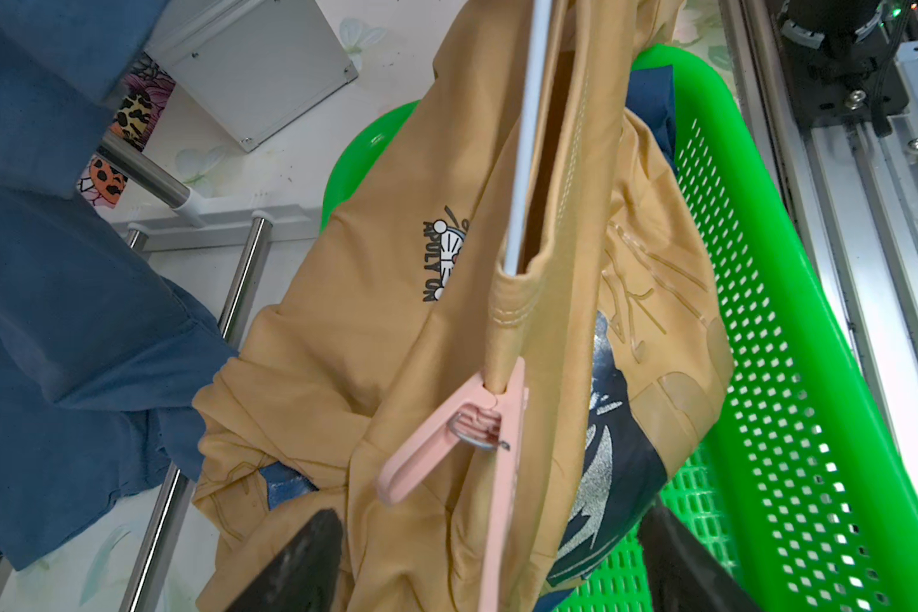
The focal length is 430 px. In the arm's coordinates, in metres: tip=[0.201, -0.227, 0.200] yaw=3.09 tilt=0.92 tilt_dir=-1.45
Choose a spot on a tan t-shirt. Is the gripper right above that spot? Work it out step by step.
Tan t-shirt: at (362, 354)
Going straight down, the gripper lands at: (536, 525)
Gap right in the picture ~ -0.093 m
Gap up in the picture ~ 0.074 m
Picture right, in the arm's axes = (cos(yaw), sin(yaw)) = (cos(3.09), sin(3.09)) = (-0.999, 0.052)
Picture up, in the arm's axes = (-sin(yaw), cos(yaw)) = (-0.052, -0.999)
Move = gap right * picture right + gap up * picture up = -0.093 * (-0.999, 0.052) + 0.074 * (-0.052, -0.999) = (0.089, -0.079) m
Goal = tip + move = (0.201, -0.227) + (0.089, -0.079) = (0.290, -0.306) m
Distance to move = sqrt(0.089**2 + (-0.079)**2) = 0.119 m
Lined up (within 0.02 m)? 0.119 >= 0.02, so no
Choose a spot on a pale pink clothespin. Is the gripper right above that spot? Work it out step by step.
Pale pink clothespin: at (473, 433)
Going straight down, the gripper lands at: (536, 525)
Gap right in the picture ~ -0.012 m
Gap up in the picture ~ 0.024 m
Picture right, in the arm's axes = (cos(yaw), sin(yaw)) = (cos(3.09), sin(3.09)) = (-0.999, 0.052)
Picture up, in the arm's axes = (-sin(yaw), cos(yaw)) = (-0.052, -0.999)
Move = gap right * picture right + gap up * picture up = -0.012 * (-0.999, 0.052) + 0.024 * (-0.052, -0.999) = (0.011, -0.025) m
Goal = tip + move = (0.201, -0.227) + (0.011, -0.025) = (0.212, -0.252) m
Distance to move = sqrt(0.011**2 + (-0.025)**2) = 0.027 m
Lined up (within 0.02 m)? 0.027 >= 0.02, so no
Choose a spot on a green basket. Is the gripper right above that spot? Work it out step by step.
Green basket: at (824, 419)
Going straight down, the gripper lands at: (536, 525)
Gap right in the picture ~ 0.118 m
Gap up in the picture ~ 0.036 m
Picture right, in the arm's axes = (cos(yaw), sin(yaw)) = (cos(3.09), sin(3.09)) = (-0.999, 0.052)
Picture up, in the arm's axes = (-sin(yaw), cos(yaw)) = (-0.052, -0.999)
Move = gap right * picture right + gap up * picture up = 0.118 * (-0.999, 0.052) + 0.036 * (-0.052, -0.999) = (-0.120, -0.030) m
Goal = tip + move = (0.201, -0.227) + (-0.120, -0.030) = (0.081, -0.257) m
Distance to move = sqrt((-0.120)**2 + (-0.030)**2) = 0.124 m
Lined up (within 0.02 m)? 0.124 >= 0.02, so no
